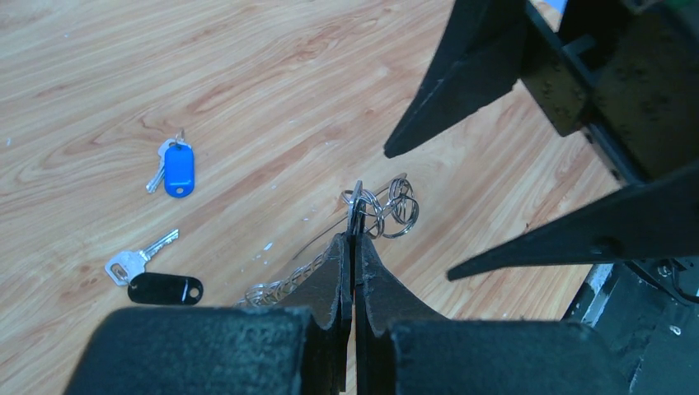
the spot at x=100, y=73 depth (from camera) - 0.32 m
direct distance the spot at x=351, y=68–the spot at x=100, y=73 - 0.24 m
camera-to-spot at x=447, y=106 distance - 0.17 m
